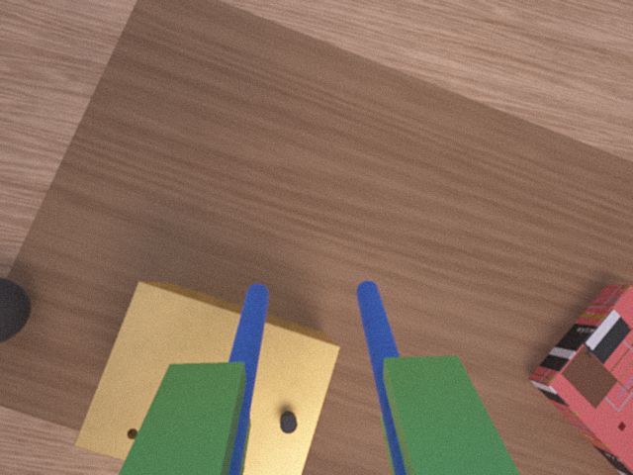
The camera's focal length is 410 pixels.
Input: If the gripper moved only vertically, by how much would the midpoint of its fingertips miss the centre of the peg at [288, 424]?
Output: 0.062 m
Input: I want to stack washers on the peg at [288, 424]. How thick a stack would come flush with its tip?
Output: 0.007 m
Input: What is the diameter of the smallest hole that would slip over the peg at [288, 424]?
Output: 0.008 m
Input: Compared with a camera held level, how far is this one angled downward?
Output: 80°
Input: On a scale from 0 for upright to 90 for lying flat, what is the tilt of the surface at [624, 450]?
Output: 90°
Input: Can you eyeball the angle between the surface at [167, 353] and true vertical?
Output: 90°
